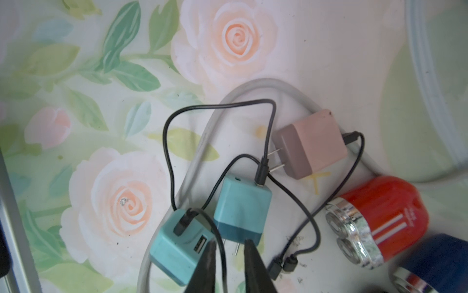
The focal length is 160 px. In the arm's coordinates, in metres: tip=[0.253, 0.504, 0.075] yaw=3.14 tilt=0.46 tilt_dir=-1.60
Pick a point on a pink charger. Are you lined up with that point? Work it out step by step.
Pink charger: at (312, 144)
Going straight down, the gripper lands at: (230, 226)
Offset right in the picture ≈ 0.062 m
Offset up in the picture ≈ 0.056 m
Picture right, in the arm's axes = (cos(yaw), sin(yaw)) = (cos(3.14), sin(3.14)) = (-1.000, 0.002)
Picture up, in the arm's axes = (-sin(yaw), cos(yaw)) = (-0.002, -1.000)
Move = offset right × picture right + offset up × picture up = 0.062 × (-1.000, 0.002) + 0.056 × (-0.002, -1.000) = (-0.062, -0.056) m
New position = tip + move = (0.253, 0.504) + (-0.062, -0.056) = (0.191, 0.448) m
Distance to move = √((-0.062)² + (-0.056)²) = 0.084 m
Lined up (within 0.02 m)? 0.084 ≥ 0.02, so no
